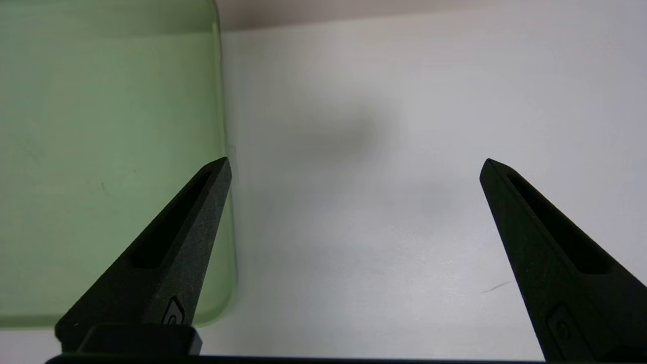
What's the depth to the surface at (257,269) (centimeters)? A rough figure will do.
Estimated at 26cm.

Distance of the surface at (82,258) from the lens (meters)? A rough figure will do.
It's roughly 0.27m from the lens.

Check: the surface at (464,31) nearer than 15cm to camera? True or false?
False.

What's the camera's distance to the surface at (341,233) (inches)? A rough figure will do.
The surface at (341,233) sits about 10in away.

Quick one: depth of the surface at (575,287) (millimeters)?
About 69mm.

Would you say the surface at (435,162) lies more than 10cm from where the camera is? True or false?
True.

